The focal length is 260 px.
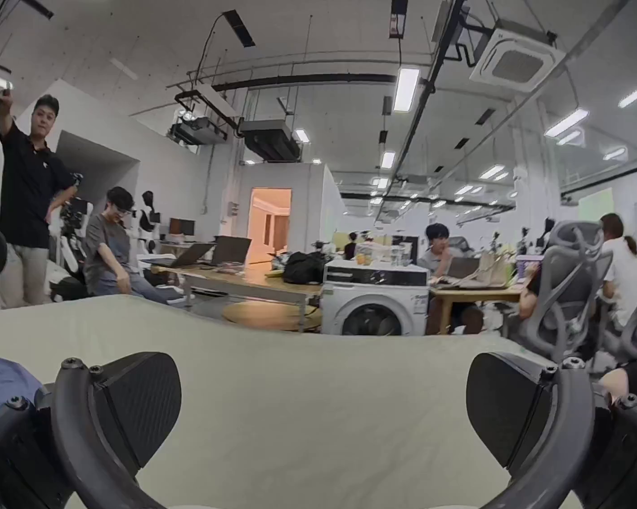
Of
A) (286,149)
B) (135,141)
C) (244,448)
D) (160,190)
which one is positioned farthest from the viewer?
(286,149)

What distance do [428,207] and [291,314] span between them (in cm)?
778.7

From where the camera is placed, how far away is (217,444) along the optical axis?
0.365 m

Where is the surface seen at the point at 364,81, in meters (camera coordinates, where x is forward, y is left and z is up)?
(3.466, -0.748, 2.798)

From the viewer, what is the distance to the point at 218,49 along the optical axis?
4.342 m

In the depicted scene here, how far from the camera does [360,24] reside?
3543 mm

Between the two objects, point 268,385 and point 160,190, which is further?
point 160,190

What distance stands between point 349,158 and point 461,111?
4.148 metres

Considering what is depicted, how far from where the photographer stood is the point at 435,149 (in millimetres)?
8185

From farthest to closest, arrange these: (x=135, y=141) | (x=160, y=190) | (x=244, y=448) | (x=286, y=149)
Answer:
(x=286, y=149)
(x=160, y=190)
(x=135, y=141)
(x=244, y=448)

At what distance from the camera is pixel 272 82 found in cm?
363.4

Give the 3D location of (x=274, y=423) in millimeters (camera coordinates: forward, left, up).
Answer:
(460, 92, -356)

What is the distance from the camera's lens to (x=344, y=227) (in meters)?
8.692

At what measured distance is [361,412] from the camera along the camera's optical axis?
1.711 ft

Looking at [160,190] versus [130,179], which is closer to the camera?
[130,179]

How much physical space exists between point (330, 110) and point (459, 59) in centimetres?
523.1

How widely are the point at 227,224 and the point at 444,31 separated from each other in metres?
6.151

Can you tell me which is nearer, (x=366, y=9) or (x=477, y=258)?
(x=477, y=258)

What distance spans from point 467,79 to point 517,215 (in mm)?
3737

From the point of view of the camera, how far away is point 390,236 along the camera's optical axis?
26.749 feet

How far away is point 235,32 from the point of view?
12.591 feet

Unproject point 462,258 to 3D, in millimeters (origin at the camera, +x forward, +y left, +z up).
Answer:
(1603, -998, -43)

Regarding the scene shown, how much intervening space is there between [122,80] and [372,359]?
817.2cm
